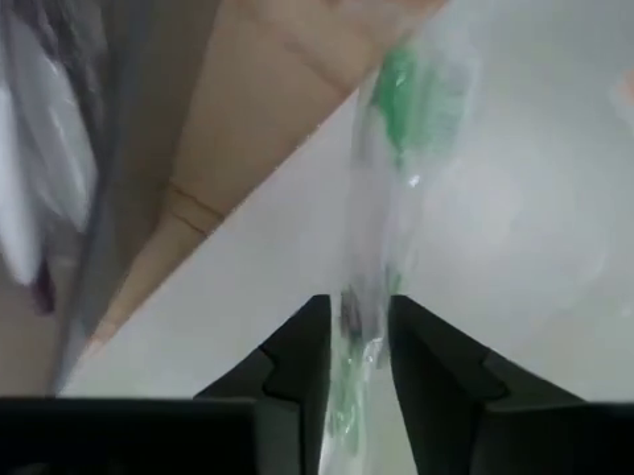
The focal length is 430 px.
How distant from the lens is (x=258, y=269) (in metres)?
0.166

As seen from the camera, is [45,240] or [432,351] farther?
[45,240]

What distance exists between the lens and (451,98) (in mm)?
150

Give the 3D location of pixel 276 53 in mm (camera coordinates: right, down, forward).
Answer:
(-13, -61, 143)

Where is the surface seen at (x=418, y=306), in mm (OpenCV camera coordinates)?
(23, 16, 98)

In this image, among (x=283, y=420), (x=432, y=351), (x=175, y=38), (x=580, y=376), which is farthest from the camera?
(x=580, y=376)

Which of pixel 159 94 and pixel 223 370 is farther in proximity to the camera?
pixel 223 370

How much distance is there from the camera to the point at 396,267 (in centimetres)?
16.9

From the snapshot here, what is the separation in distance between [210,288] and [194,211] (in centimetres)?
3.1

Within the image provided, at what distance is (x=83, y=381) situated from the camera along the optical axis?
0.179 m

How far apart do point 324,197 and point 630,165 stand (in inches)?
4.58

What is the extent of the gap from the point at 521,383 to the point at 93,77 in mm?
140

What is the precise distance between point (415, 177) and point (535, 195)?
0.047 m

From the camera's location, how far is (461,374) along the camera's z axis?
0.066 m

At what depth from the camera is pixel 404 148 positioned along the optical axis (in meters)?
0.155

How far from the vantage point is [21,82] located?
110 millimetres

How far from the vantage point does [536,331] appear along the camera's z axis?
0.182m
